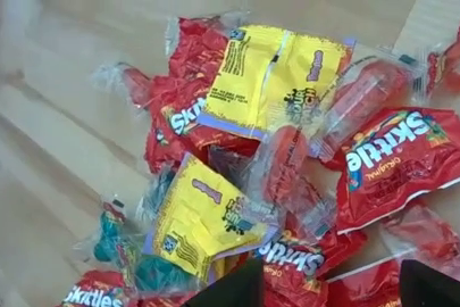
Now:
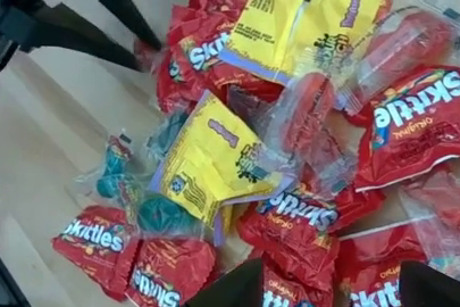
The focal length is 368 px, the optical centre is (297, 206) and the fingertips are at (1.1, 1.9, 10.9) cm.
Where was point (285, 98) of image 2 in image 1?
[261, 152]
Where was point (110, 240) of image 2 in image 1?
[110, 303]
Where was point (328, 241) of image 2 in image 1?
[317, 285]
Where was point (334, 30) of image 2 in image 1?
[302, 85]
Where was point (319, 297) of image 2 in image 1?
out of view
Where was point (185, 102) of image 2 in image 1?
[170, 162]
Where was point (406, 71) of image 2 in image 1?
[371, 115]
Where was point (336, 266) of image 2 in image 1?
out of view
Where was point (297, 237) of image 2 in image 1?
[287, 284]
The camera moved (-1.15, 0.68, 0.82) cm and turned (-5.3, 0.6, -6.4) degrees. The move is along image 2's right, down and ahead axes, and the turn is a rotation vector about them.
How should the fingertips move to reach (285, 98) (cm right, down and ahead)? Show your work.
Same point in image 1: (261, 152)
Lens distortion: small
With the camera's turn undone = (261, 152) rotated by (5.3, -0.6, 6.4) degrees = (265, 113)
Disparity in x = 265 - 285 = -20 px
Pixels from centre = 265 - 297 = -32 px
Depth = (focal length * move right - pixels from centre * move ahead) / disparity = (368 * (-1.15) - (-32) * 0.82) / (-20) = (-423.2 - (-26.24)) / (-20) = -396.96 / (-20) = 19.8 cm
Right of the camera = (x - centre x) * depth / focal length = (285 - 297) * 19.8 / 368 = -0.6 cm
Down from the camera = (y - centre y) * depth / focal length = (98 - 206) * 19.8 / 368 = -5.8 cm
Offset = (right, down, depth) - fingertips = (-0.6, -5.8, 19.8) - (1.1, 1.9, 10.9) = (-1.7, -7.7, 8.9) cm
Between the fingers? no
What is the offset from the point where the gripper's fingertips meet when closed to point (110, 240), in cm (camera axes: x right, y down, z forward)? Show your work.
Same point in image 1: (110, 303)
Lens distortion: small
With the camera's turn undone = (110, 303) rotated by (5.3, -0.6, 6.4) degrees = (101, 247)
Disparity in x = 101 - 110 = -9 px, too small to triangulate
Depth ≈ 28.0 cm
Right of the camera = (x - centre x) * depth / focal length = (110 - 297) * 28.0 / 368 = -14.2 cm
Down from the camera = (y - centre y) * depth / focal length = (240 - 206) * 28.0 / 368 = 2.6 cm
Offset = (right, down, depth) - fingertips = (-14.2, 2.6, 28.0) - (1.1, 1.9, 10.9) = (-15.3, 0.7, 17.1) cm
Between the fingers? no
